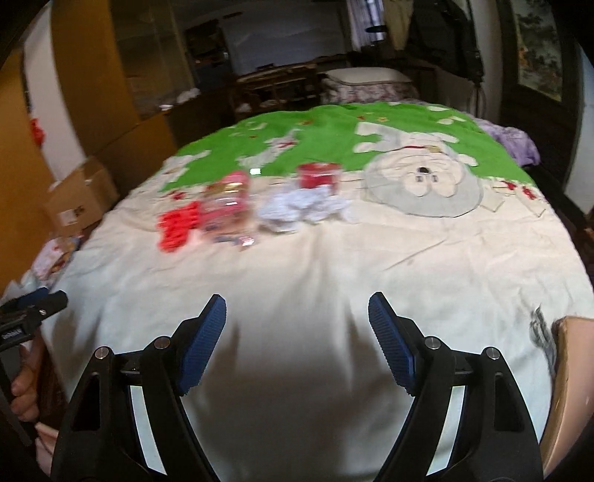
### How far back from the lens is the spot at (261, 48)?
~105.0 in.

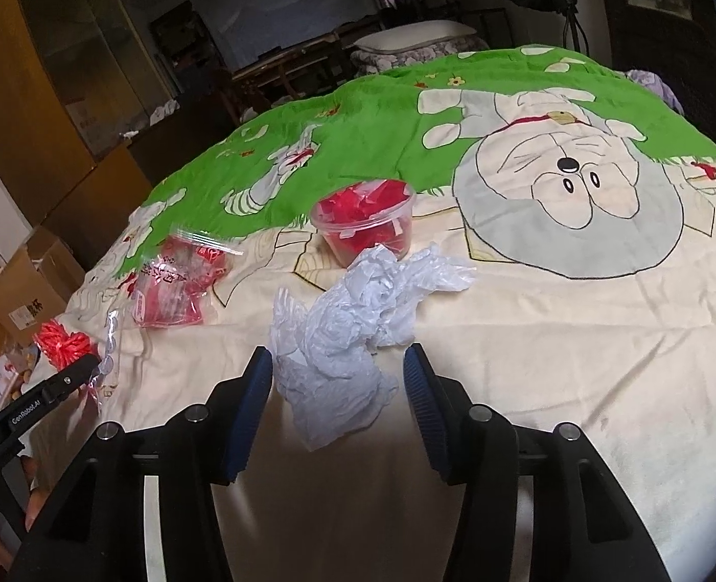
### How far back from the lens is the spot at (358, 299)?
~4.8 in.

